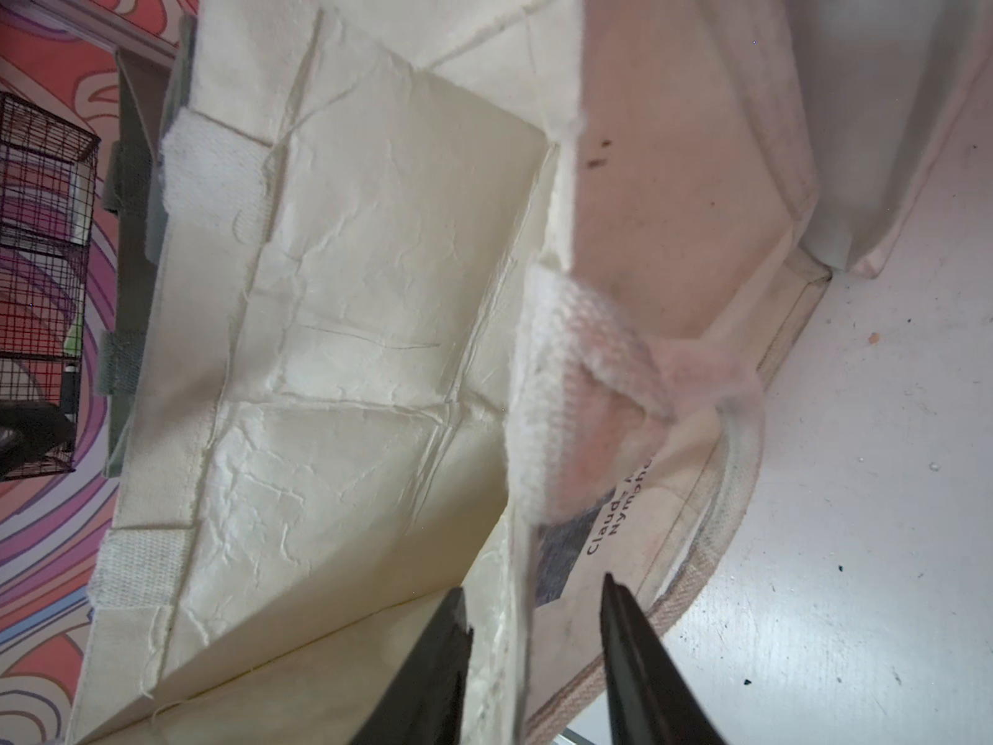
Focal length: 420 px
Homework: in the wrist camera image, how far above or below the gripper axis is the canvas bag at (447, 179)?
For the arm to point straight at the canvas bag, its up/down shift in the gripper's own frame is 76 millimeters up.
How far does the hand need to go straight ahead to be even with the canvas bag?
The axial distance from the jaws to the canvas bag is 155 millimeters.
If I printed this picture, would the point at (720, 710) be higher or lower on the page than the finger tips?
In the picture, the point at (720, 710) appears lower than the finger tips.
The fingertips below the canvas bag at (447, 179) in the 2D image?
Yes.
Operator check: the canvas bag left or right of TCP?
The canvas bag lies to the gripper's left.
